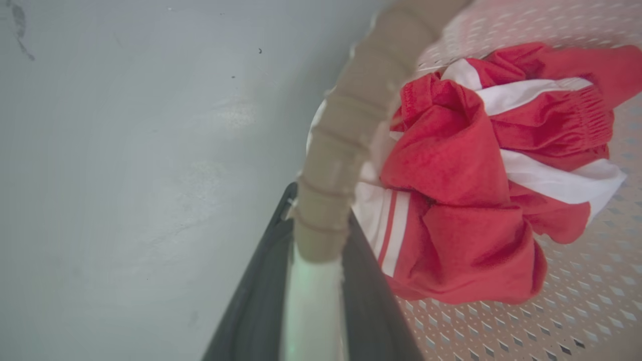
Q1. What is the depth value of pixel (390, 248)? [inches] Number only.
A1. 7

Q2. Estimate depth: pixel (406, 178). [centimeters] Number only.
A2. 17

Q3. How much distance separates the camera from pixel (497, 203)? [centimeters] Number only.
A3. 16

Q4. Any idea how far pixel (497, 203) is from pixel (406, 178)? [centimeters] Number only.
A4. 6

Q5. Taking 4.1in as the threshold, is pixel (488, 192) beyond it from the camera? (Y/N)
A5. Y

